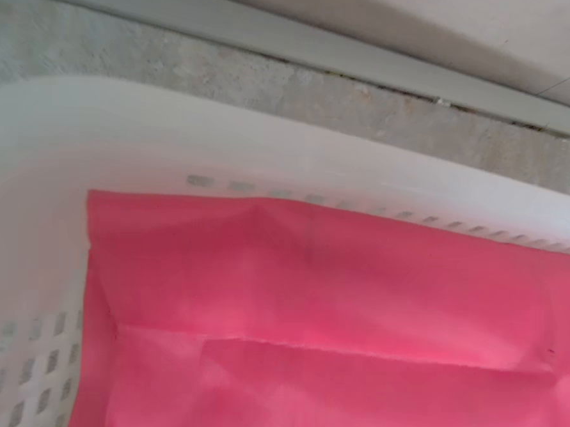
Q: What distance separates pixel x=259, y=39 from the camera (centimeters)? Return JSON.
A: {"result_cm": 22.6}
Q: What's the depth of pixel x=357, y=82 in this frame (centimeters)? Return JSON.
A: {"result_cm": 24.3}
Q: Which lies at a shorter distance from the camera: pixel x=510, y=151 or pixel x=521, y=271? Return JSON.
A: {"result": "pixel x=521, y=271"}
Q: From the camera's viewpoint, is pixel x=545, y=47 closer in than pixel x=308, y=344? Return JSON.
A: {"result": false}
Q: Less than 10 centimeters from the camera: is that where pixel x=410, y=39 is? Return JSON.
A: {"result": false}
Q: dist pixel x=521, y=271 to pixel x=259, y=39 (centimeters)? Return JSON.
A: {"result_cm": 16.4}
